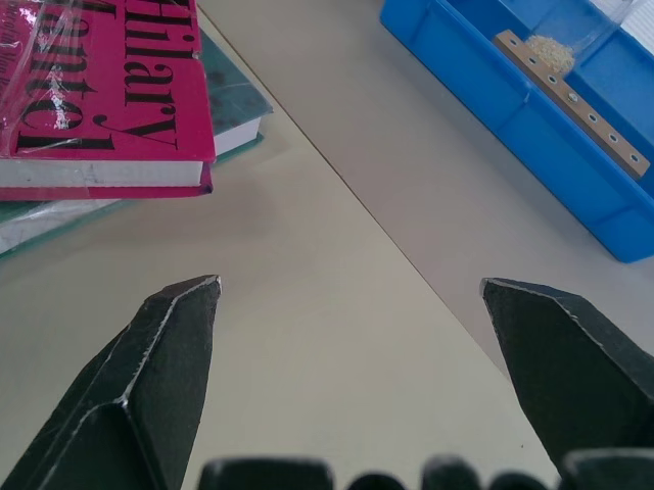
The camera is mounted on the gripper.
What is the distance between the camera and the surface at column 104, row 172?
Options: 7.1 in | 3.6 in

7.1 in

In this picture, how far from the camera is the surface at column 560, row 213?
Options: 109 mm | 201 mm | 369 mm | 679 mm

369 mm

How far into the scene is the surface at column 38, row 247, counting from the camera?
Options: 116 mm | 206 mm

206 mm

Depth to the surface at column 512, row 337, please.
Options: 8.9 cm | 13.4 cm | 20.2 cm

8.9 cm

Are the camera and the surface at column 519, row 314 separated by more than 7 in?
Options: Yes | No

No

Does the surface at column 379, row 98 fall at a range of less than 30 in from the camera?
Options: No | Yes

Yes

